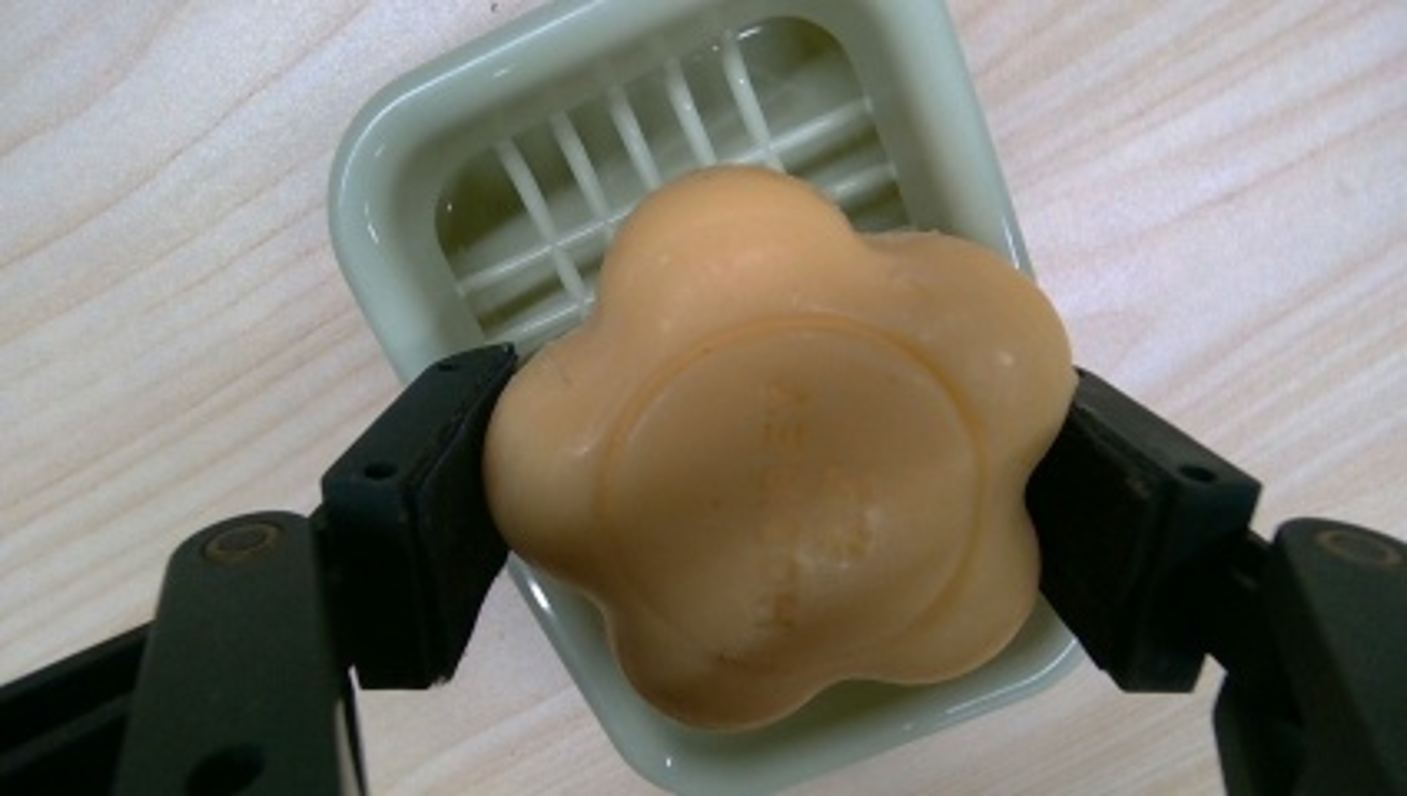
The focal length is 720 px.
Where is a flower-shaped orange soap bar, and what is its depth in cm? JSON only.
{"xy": [768, 442], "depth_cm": 7.3}
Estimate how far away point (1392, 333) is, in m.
0.136
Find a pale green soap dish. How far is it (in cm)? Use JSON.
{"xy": [592, 87], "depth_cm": 10.3}
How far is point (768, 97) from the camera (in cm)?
11.7
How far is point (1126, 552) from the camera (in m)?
0.075
